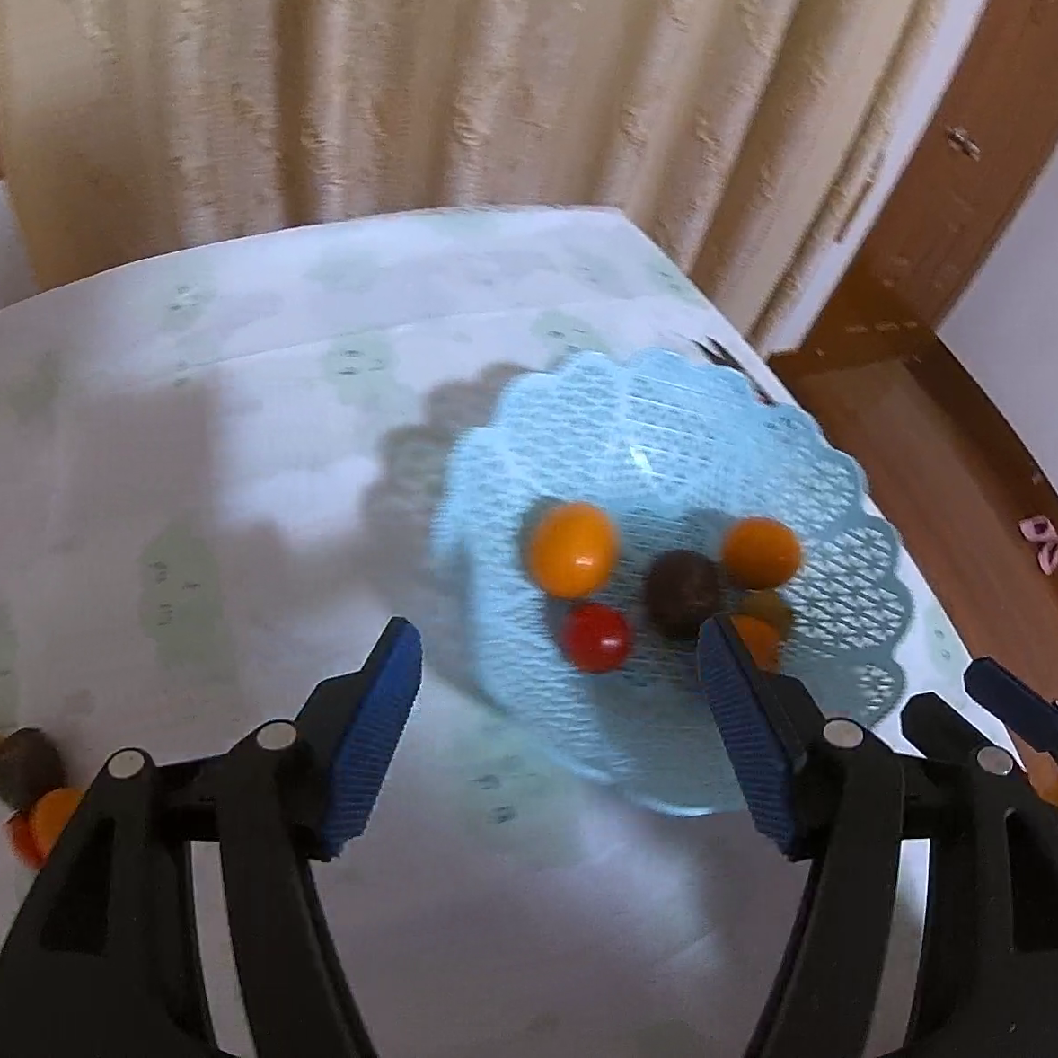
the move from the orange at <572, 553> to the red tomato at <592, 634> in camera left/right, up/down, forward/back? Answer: Right by 1 cm; down by 3 cm; back by 1 cm
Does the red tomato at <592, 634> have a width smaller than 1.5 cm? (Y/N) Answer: N
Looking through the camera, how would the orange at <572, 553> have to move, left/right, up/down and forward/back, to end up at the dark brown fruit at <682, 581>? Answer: Right by 5 cm; down by 1 cm; forward by 1 cm
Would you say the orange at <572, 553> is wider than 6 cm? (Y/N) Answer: N
